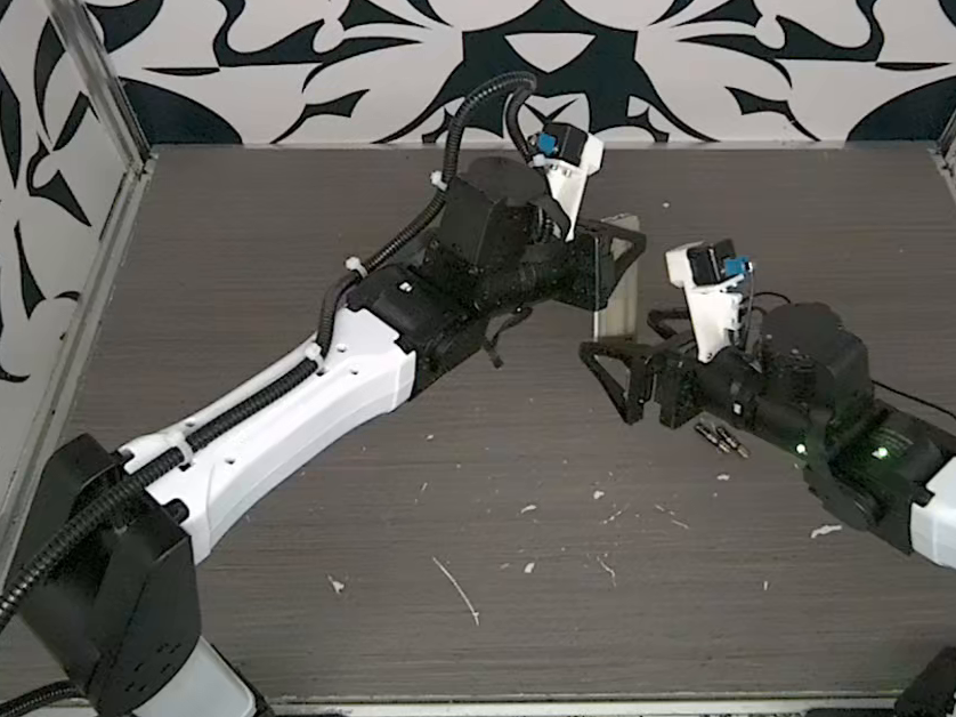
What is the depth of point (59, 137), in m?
1.088
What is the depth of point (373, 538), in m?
0.888
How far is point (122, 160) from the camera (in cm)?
124.8
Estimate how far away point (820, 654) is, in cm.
82.1
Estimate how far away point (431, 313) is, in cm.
57.9
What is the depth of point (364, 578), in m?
0.860
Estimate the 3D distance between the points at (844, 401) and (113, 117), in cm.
101.1
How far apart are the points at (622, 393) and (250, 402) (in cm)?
32.6
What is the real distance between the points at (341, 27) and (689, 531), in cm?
73.7
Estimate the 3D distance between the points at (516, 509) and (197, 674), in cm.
39.8
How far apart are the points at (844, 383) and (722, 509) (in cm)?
38.3
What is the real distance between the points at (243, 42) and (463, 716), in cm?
83.1
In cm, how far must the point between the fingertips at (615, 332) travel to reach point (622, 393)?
7.5
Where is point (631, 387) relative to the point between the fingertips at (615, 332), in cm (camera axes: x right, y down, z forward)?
0.1, 3.3, -9.3
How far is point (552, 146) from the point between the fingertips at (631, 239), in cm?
13.9
